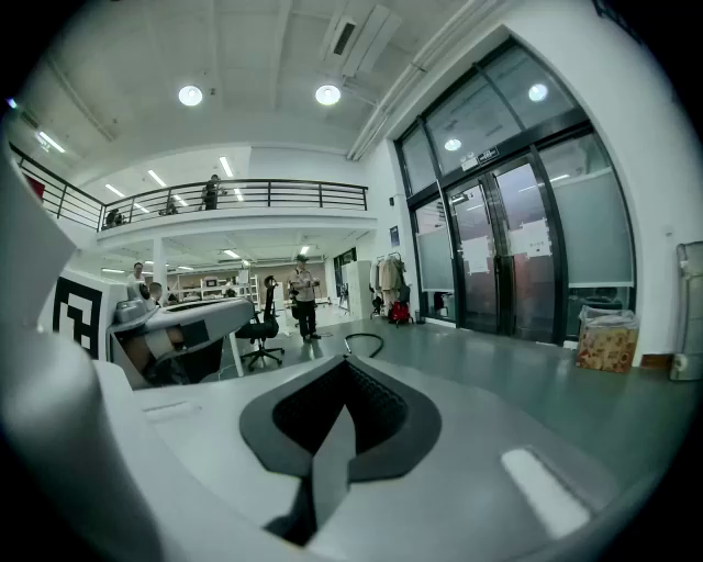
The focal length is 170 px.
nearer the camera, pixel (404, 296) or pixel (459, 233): Pixel (459, 233)
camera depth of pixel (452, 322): 2.68 m
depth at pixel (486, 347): 1.69 m
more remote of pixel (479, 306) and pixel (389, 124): Pixel (389, 124)
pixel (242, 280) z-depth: 3.04 m
